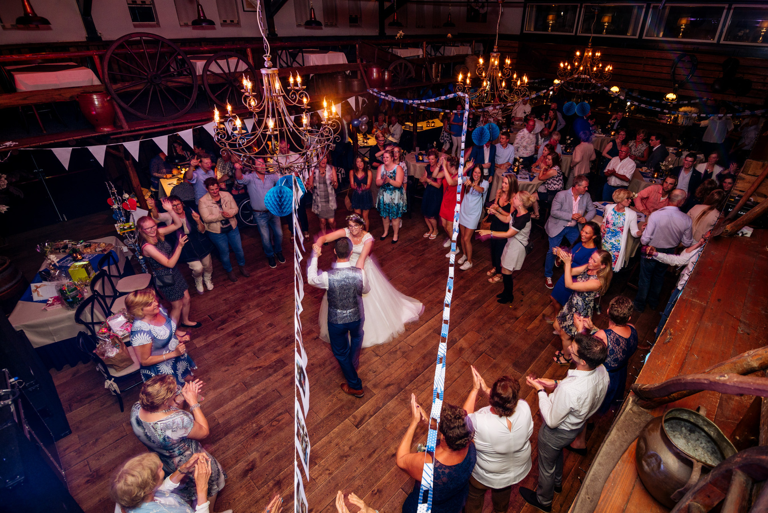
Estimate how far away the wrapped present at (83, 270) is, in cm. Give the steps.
Endpoints: (68, 271), (94, 271)
Physical size ≈ 26.5 cm
Size in pixels = 94 − 68 = 26 px
Focal length ≈ 360 px
Depth = focal length × physical size / size in pixels = 360 × 26.5 / 26 = 366.9 cm
